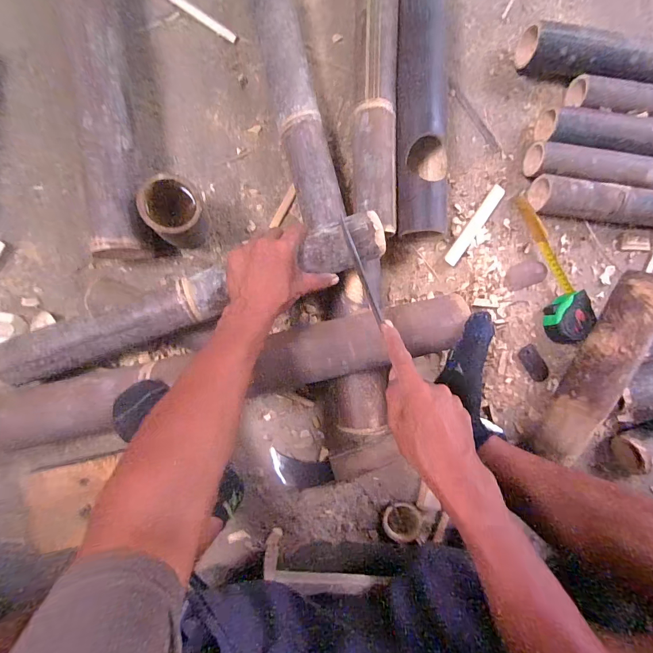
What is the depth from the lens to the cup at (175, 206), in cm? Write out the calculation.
Edge pixels: (174, 176), (174, 247)
True size parallel to the image plane ≈ 10.0 cm
Apparent size = 247 - 176 = 71 px
Focal length ≈ 360 px
Depth = focal length * true size / apparent size = 360 * 10.0 / 71 = 50.7 cm
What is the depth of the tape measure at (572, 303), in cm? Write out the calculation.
Edge pixels: (523, 195), (573, 344)
True size parallel to the image plane ≈ 26.9 cm
Apparent size = sqrt((573 - 523)^2 + (344 - 195)^2) = 157 px
Depth = focal length * true size / apparent size = 360 * 26.9 / 157 = 61.7 cm
